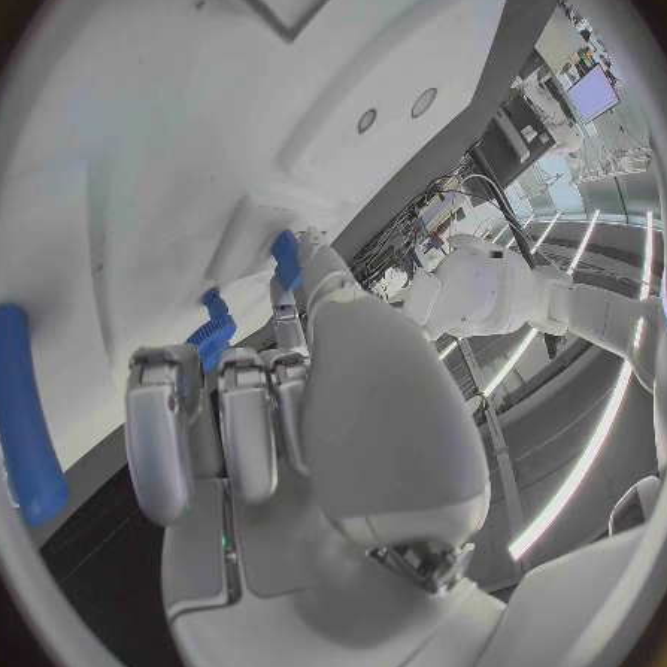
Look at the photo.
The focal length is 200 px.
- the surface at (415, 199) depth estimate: 43.5 cm
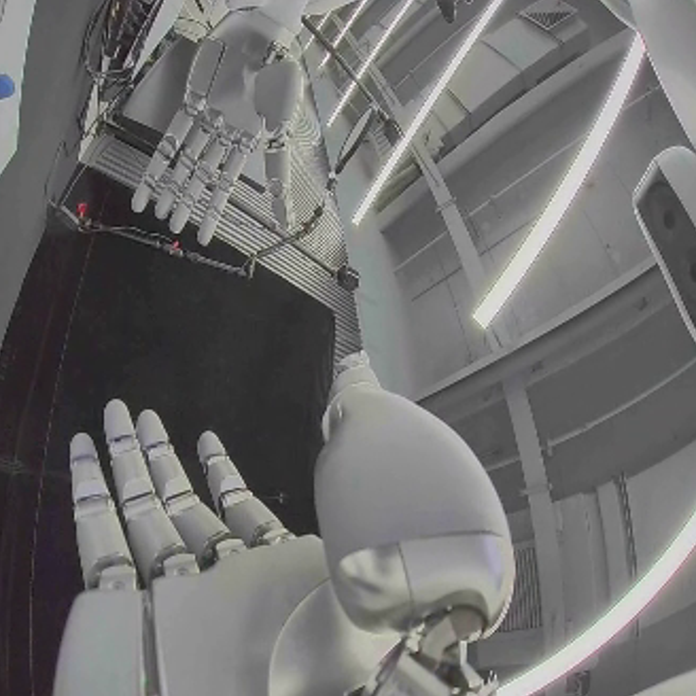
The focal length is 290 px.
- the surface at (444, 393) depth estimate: 235.0 cm
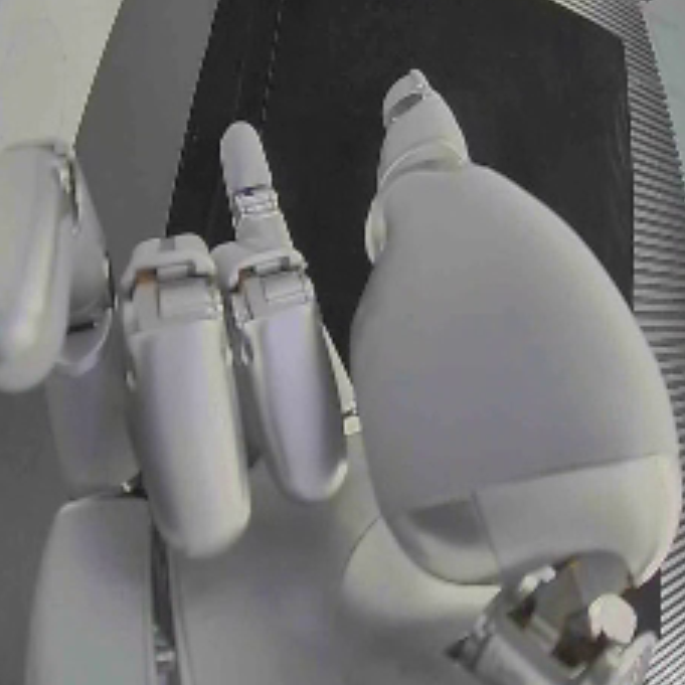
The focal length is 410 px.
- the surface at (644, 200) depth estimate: 130.1 cm
